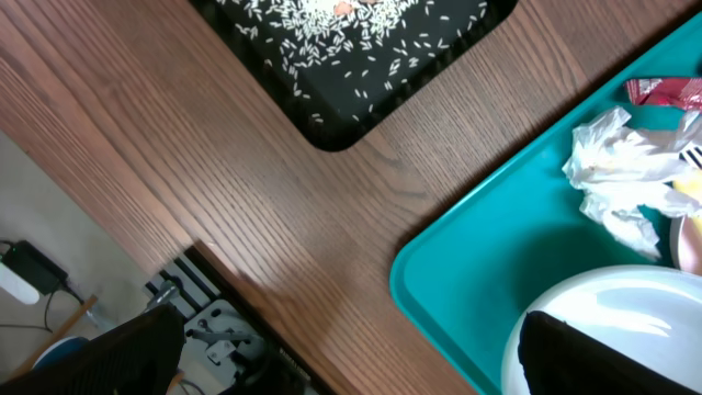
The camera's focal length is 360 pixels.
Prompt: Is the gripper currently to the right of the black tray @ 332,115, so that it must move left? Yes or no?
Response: Yes.

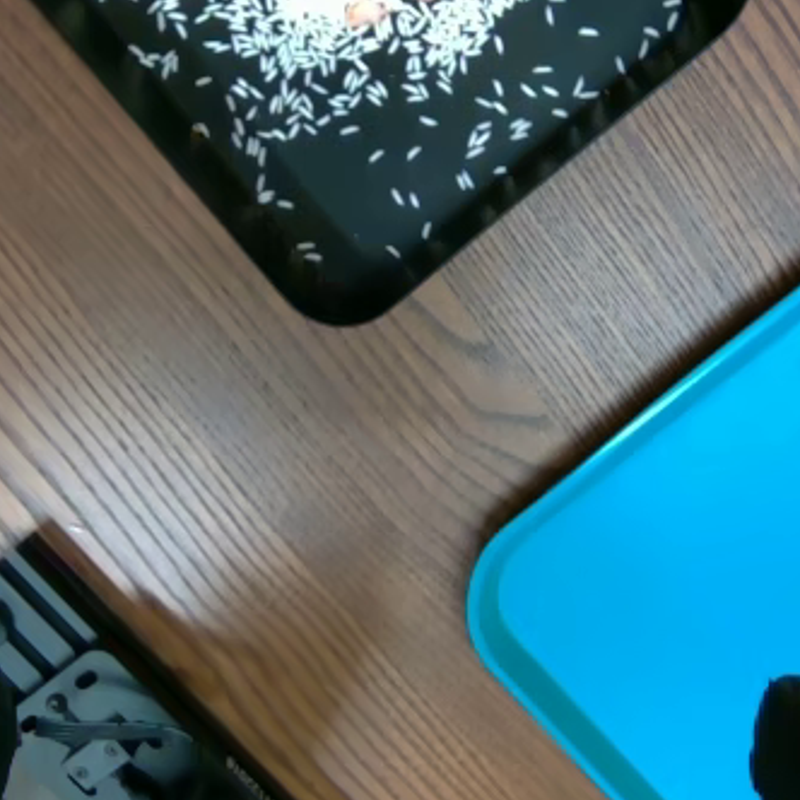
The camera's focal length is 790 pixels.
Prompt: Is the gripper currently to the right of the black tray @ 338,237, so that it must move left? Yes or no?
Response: Yes.

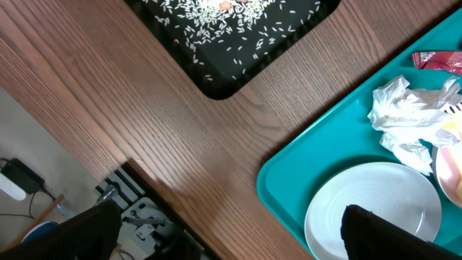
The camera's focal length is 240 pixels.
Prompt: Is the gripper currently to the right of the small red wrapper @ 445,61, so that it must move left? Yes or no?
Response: No.

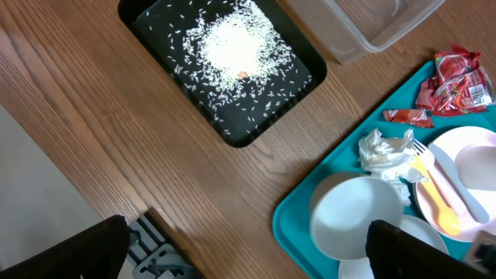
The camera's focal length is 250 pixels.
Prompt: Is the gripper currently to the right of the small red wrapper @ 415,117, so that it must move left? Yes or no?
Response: No.

